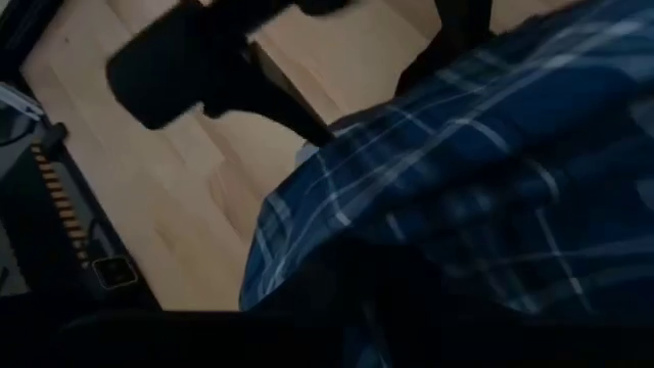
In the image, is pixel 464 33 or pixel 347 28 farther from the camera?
pixel 347 28

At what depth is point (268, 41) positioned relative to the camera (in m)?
0.394

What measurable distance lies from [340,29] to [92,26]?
0.407m

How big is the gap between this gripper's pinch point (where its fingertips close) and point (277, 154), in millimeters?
284

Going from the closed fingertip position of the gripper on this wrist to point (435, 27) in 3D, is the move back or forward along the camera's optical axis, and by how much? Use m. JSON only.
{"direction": "forward", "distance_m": 0.220}

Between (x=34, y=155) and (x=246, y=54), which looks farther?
(x=34, y=155)

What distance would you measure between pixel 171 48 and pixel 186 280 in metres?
0.359

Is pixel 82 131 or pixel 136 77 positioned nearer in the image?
pixel 136 77

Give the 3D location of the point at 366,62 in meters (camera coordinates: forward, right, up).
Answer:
(0.351, 0.042, 0.130)

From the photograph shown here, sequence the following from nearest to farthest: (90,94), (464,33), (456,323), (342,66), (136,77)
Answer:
(456,323)
(136,77)
(464,33)
(342,66)
(90,94)

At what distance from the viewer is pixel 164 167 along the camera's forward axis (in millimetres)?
436

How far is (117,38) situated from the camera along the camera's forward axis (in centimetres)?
48.3

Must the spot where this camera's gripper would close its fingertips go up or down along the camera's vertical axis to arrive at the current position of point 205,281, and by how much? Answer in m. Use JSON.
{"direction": "down", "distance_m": 0.098}

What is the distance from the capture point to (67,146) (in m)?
0.505

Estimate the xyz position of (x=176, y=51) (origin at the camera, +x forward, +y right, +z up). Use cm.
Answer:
(11.8, -5.4, 4.8)

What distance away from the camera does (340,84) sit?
35.9 centimetres

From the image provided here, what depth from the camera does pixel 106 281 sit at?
15.41 inches

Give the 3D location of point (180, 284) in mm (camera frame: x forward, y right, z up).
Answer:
(414, -184, -125)

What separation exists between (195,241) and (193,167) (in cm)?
9.4

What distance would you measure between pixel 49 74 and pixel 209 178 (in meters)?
0.370

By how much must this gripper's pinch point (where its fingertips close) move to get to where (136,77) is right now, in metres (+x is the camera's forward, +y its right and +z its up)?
(0.011, -0.080, 0.058)

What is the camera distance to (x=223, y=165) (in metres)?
0.404

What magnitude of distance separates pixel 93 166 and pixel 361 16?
16.91 inches

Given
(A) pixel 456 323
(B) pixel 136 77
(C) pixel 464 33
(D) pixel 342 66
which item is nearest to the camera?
(A) pixel 456 323

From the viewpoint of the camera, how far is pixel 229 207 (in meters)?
0.397

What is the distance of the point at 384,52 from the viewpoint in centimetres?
34.5

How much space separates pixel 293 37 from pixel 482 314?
38.6cm
